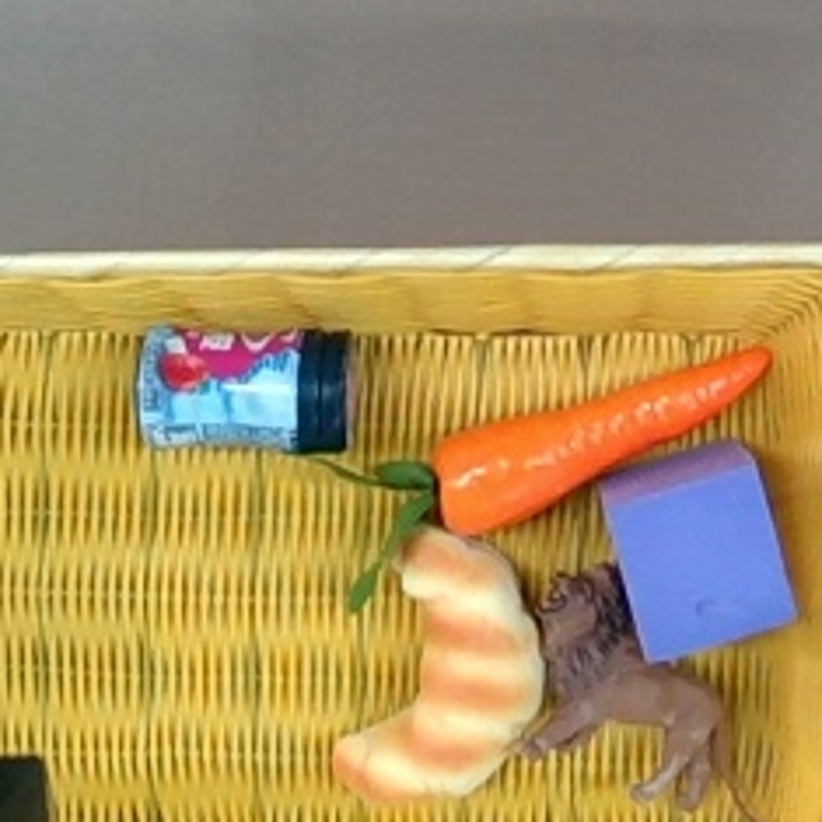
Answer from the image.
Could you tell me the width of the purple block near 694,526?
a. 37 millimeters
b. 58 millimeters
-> b
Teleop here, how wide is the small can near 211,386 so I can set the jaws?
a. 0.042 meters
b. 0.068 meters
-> a
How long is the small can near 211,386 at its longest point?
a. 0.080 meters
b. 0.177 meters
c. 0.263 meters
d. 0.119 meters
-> a
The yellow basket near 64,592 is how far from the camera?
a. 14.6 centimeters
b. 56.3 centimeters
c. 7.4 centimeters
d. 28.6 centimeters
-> b
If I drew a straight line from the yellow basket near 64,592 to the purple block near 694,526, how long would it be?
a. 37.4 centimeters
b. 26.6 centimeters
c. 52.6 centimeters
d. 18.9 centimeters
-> b
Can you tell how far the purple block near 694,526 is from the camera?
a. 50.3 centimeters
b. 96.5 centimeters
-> a
